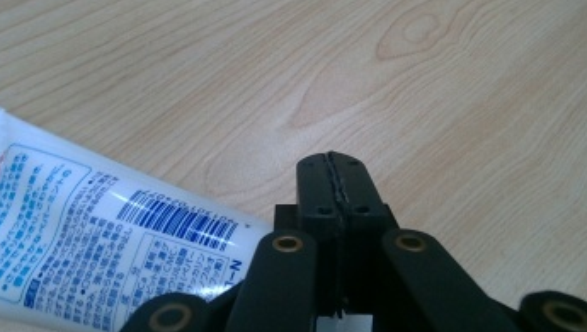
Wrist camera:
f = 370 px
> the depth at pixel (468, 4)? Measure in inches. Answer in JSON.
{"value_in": 7.7}
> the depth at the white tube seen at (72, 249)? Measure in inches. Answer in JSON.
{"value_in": 4.3}
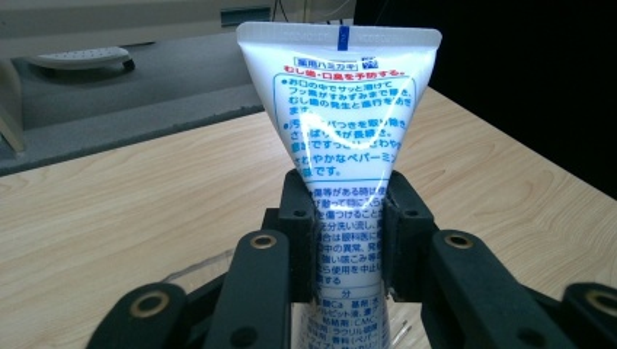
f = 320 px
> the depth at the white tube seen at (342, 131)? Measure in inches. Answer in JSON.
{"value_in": 3.6}
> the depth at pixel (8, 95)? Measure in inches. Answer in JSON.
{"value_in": 47.6}
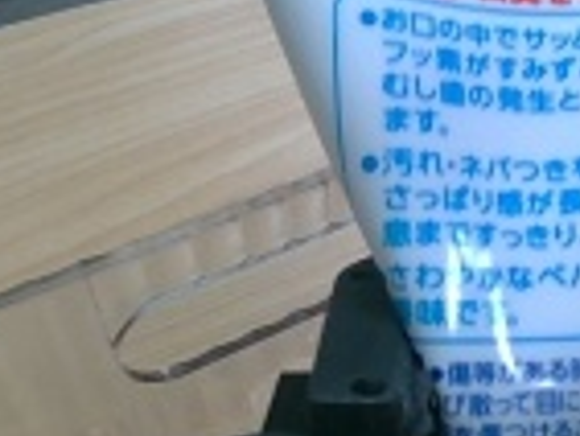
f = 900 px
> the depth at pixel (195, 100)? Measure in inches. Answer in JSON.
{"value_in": 12.3}
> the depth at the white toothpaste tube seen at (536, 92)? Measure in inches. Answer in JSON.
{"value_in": 3.3}
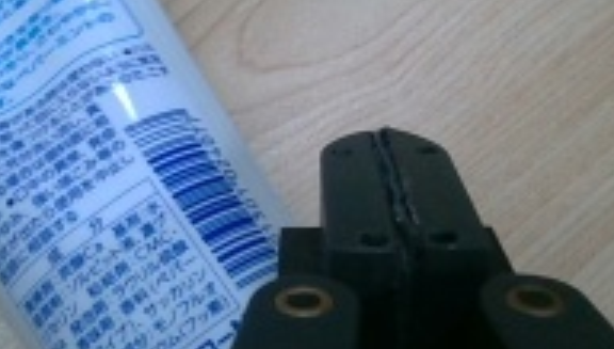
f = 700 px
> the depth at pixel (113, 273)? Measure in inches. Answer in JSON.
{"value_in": 4.5}
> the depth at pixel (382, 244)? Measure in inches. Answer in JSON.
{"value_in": 3.2}
